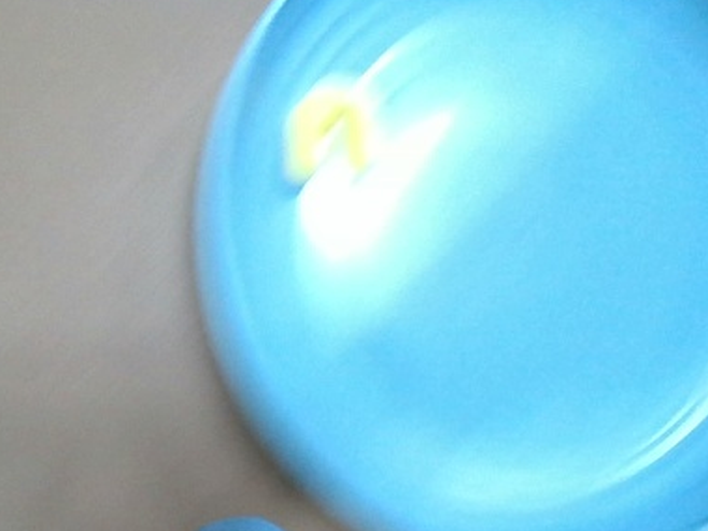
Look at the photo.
The depth of the yellow letter at (327, 135) is 21.1 cm.
The depth of the spot at pixel (587, 146) is 23.5 cm.
The distance of the yellow letter at (327, 135) from the spot at pixel (56, 272) is about 8.6 cm.
The spot at pixel (596, 429) appears at a camera distance of 22.5 cm.
